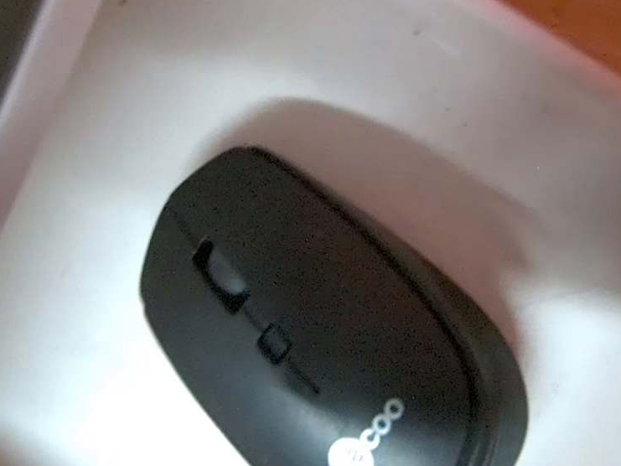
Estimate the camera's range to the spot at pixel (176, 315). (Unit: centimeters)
13.5 cm
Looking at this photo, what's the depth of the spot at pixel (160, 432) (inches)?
6.5 in
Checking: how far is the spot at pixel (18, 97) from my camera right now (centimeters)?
8.6 cm
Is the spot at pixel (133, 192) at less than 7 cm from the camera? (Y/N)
N
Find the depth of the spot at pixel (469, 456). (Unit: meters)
0.113 m
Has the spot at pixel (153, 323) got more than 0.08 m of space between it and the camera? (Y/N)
Y
